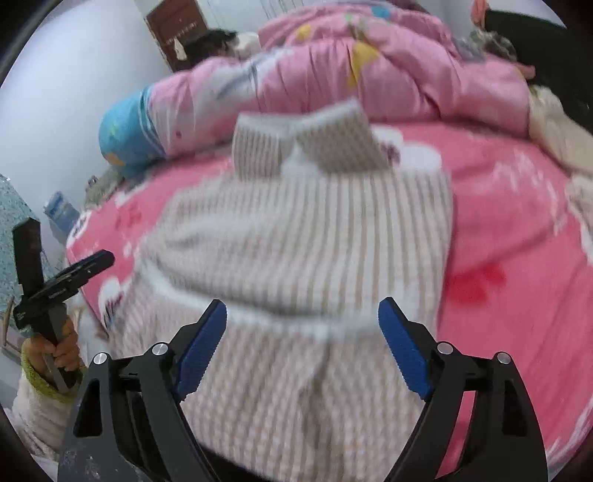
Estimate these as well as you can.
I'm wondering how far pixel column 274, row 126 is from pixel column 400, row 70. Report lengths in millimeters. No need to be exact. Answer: Around 295 mm
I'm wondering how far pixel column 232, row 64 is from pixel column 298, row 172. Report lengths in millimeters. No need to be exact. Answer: Around 396 mm
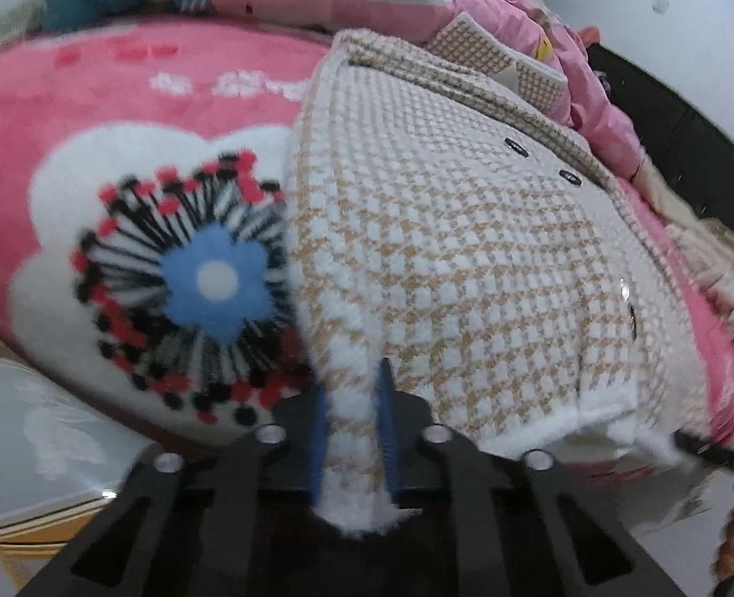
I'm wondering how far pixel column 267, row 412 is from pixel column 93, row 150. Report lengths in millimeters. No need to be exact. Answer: Around 166 mm
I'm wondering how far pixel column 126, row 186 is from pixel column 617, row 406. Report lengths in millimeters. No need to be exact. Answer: Around 266 mm
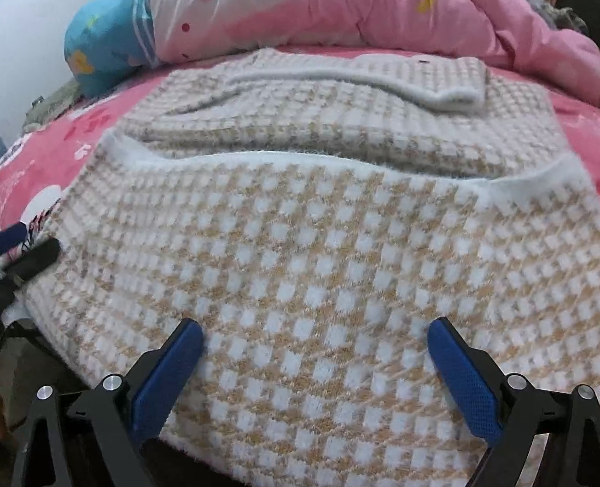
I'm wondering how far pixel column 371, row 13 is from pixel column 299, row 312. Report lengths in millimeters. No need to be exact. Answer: Around 509 mm
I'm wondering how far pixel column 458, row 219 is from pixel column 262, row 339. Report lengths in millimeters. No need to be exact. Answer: Around 102 mm
